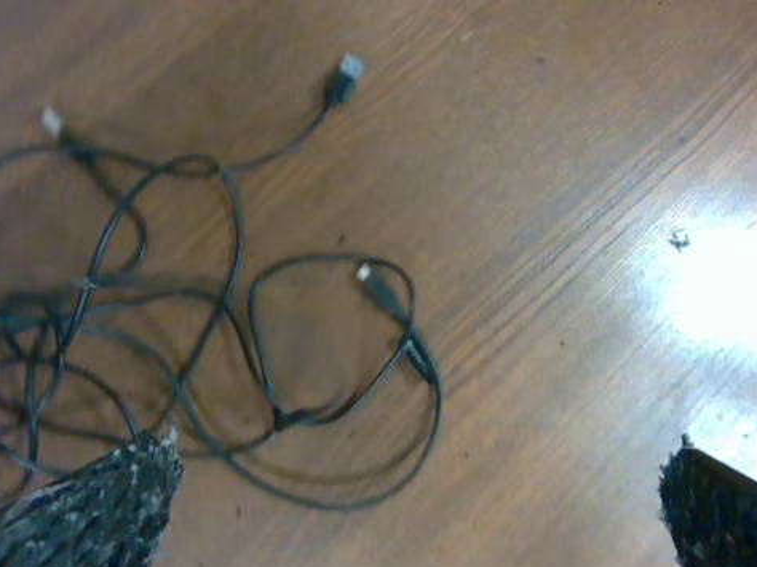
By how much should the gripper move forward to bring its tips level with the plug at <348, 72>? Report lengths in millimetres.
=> 282 millimetres.
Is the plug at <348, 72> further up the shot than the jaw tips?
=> Yes.
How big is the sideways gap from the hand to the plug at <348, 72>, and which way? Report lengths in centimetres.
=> 5 centimetres to the left.
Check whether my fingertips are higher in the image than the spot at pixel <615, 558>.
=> Yes.
